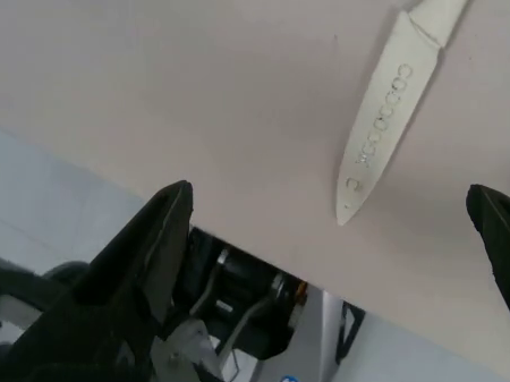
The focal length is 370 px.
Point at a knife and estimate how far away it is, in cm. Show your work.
Position in the image: (385, 102)
Opposite edges: (363, 94), (412, 117)
Apparent size = sqrt((412 - 363)^2 + (117 - 94)^2) = 54 px
Real size: about 3.2 cm
Distance from the camera = focal length * real size / apparent size = 370 * 3.2 / 54 = 21.9 cm
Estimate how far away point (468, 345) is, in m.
0.237
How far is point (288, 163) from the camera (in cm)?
24.5
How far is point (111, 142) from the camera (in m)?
0.274
